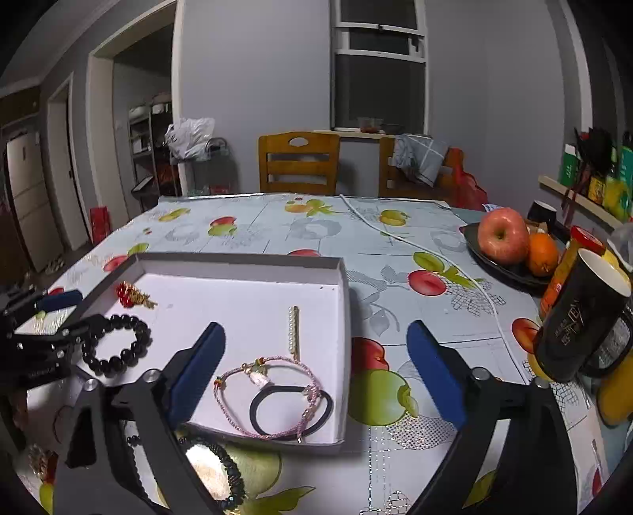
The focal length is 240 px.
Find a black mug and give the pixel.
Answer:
(581,317)

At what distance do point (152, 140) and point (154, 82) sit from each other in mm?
848

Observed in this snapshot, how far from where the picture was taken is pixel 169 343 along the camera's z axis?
0.647 ft

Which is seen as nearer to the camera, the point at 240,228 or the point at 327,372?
the point at 327,372

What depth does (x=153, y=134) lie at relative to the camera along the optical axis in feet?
5.80

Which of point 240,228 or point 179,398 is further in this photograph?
point 240,228

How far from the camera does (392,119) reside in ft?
3.71

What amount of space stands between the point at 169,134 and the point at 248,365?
1291 millimetres

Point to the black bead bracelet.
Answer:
(118,349)

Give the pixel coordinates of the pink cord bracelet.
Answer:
(268, 392)

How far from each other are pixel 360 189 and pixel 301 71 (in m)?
0.73

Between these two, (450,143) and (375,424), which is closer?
(375,424)

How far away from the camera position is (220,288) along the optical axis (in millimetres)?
272

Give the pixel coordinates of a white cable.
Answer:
(431, 252)

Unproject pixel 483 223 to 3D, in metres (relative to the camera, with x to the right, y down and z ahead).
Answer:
(0.250, -0.053, 0.293)

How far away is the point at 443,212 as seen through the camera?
50.0 centimetres

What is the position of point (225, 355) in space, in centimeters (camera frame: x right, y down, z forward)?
(-7.7, 8.4, 19.2)

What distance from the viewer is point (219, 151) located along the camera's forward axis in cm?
111.1

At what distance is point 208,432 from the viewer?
112 mm

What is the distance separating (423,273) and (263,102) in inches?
48.26

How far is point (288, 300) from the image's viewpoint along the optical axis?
0.26 m

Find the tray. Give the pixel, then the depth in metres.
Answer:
(237, 260), 0.275 metres
